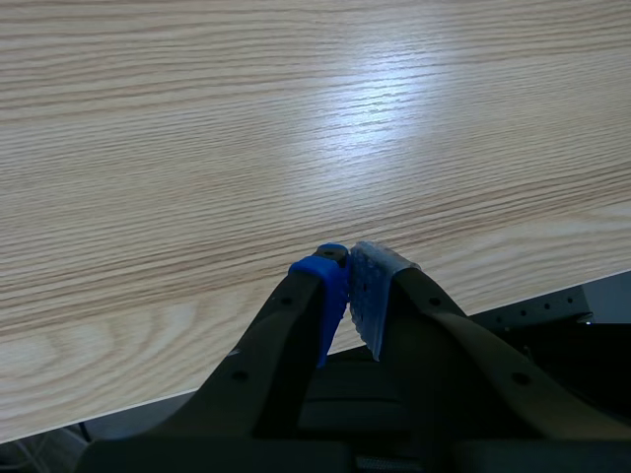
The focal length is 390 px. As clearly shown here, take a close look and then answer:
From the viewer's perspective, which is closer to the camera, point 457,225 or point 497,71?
point 457,225

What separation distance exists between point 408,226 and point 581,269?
0.089m

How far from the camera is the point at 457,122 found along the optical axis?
7.55 inches

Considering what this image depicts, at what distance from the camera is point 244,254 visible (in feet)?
0.535

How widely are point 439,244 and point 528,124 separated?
0.084 m

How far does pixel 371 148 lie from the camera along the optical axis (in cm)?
18.2

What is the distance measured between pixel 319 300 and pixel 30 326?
0.392 feet

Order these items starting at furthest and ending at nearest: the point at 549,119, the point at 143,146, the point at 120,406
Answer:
1. the point at 549,119
2. the point at 143,146
3. the point at 120,406

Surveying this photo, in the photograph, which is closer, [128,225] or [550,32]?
[128,225]

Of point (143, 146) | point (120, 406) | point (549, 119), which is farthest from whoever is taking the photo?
point (549, 119)

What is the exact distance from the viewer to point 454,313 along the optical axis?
3.38 inches

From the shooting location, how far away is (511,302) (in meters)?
0.178

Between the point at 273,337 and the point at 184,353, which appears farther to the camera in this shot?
the point at 184,353

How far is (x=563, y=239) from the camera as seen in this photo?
0.617 ft

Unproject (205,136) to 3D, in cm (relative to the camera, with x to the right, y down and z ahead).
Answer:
(-5.0, -4.8, 17.1)

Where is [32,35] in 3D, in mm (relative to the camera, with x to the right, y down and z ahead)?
(-125, -91, 167)

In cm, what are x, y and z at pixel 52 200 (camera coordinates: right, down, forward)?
(-10.7, -1.8, 15.5)

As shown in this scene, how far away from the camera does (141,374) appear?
0.485ft

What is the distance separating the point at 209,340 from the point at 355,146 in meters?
0.107

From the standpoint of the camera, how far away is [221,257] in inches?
6.35

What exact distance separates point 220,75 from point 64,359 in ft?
0.444

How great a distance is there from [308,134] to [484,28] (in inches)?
4.65

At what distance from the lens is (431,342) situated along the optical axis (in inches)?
3.27
